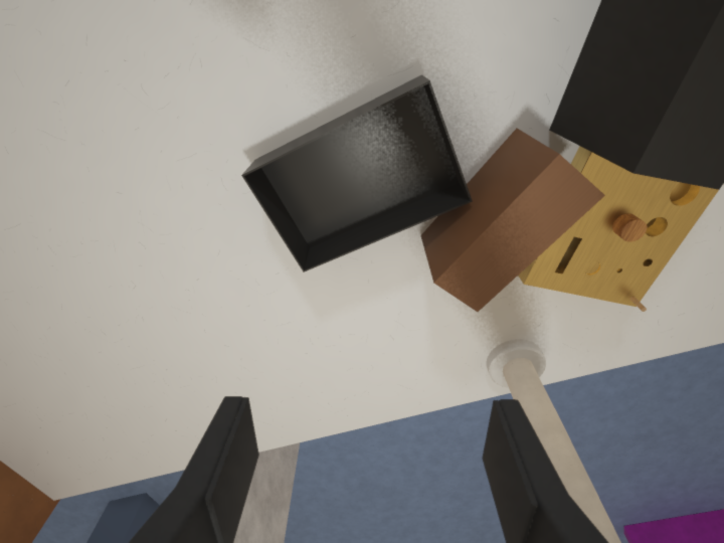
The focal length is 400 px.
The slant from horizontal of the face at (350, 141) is 0°.
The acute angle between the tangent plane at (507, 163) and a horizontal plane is 90°.
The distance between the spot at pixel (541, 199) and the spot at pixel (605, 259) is 20.7 centimeters.
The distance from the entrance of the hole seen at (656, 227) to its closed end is 2.2 centimeters.
